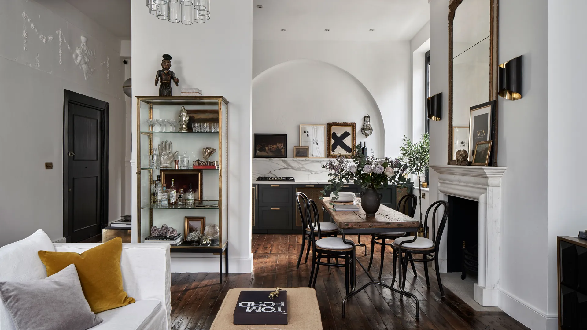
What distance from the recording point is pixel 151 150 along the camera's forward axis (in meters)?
3.92

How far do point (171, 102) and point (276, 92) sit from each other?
120 inches

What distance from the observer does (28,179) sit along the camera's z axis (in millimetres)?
4367

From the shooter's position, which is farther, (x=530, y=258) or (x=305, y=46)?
(x=305, y=46)

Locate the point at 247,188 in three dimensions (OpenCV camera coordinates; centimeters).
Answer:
(-54, 27, 405)

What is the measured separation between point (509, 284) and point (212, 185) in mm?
3086

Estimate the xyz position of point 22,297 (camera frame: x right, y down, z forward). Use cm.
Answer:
(-124, 61, 158)

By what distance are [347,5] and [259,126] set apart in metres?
2.72

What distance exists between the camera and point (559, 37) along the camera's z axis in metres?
2.48

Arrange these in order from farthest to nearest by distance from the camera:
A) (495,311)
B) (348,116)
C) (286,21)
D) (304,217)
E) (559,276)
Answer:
(348,116) > (286,21) > (304,217) > (495,311) > (559,276)

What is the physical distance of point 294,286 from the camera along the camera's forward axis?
3.56 meters

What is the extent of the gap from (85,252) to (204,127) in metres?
2.09

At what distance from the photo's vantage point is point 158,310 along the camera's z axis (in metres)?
2.10

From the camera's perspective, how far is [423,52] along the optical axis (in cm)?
632

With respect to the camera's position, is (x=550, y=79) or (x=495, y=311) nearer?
(x=550, y=79)

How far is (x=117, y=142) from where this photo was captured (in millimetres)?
6461

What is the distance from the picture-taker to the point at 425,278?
3.64 m

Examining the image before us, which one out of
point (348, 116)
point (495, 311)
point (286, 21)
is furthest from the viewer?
point (348, 116)

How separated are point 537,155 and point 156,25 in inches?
159

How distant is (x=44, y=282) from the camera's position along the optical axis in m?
1.70

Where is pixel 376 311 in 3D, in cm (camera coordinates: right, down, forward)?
(71, 125, 293)

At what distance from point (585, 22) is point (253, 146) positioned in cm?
510

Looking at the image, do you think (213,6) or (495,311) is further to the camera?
(213,6)
